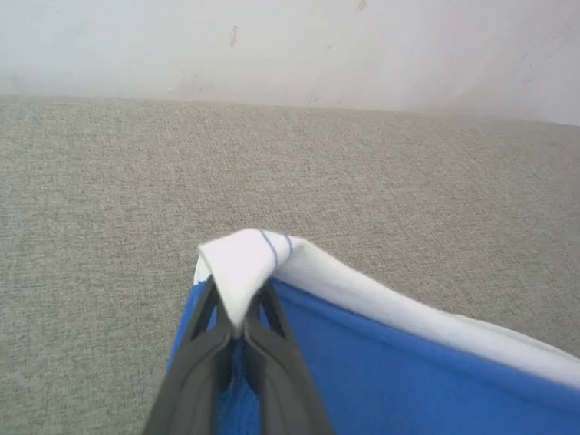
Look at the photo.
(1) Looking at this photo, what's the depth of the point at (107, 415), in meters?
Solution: The camera is 0.133 m from the point at (107, 415).
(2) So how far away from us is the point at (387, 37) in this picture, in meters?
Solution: Around 0.419 m.
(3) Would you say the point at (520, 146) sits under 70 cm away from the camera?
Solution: yes
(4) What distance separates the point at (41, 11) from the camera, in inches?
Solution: Approximately 11.7 in.
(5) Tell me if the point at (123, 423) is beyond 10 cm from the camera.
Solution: yes
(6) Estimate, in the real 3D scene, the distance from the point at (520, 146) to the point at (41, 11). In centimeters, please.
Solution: It's about 47.0 cm.
